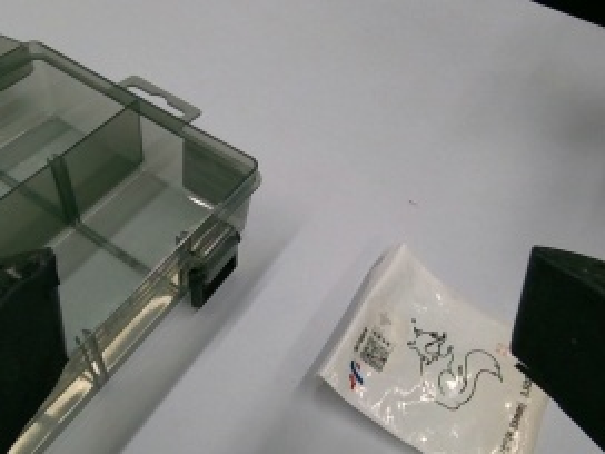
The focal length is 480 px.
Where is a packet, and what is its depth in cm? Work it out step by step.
Position in the image: (419, 366)
Opposite edges: (354, 308), (535, 438)
Apparent size = √((535 - 354)² + (438 - 308)²) = 223 px
Real size ≈ 8.5 cm
Distance from the camera = focal length · real size / apparent size = 480 · 8.5 / 223 = 18.3 cm
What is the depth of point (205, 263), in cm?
17.9
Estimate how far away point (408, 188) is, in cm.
25.9
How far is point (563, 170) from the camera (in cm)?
28.5
